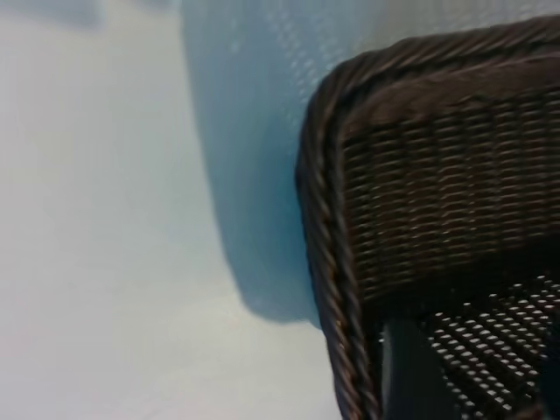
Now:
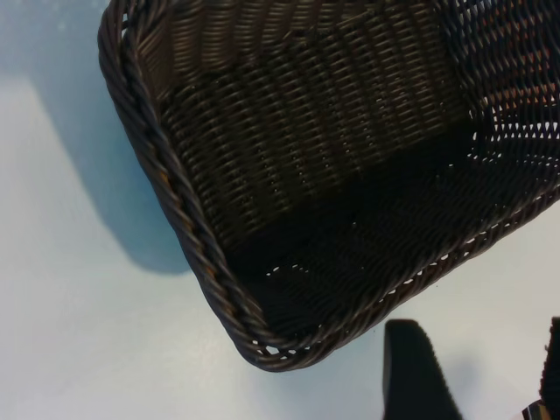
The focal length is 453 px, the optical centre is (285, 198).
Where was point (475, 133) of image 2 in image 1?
out of view
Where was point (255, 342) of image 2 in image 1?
out of view
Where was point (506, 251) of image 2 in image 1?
out of view
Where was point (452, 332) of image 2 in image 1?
out of view
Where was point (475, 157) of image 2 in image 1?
out of view
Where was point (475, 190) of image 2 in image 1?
out of view
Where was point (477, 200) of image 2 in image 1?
out of view
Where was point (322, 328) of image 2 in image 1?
out of view
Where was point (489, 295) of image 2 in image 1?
out of view
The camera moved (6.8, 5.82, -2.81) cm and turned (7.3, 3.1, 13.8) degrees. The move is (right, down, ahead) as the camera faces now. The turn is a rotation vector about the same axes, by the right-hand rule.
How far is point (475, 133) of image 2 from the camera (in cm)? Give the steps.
In image 1: out of view, so can't triangulate
Estimated depth: about 34.1 cm
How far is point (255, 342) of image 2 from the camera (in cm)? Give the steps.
In image 1: out of view, so can't triangulate
Estimated depth: about 21.0 cm
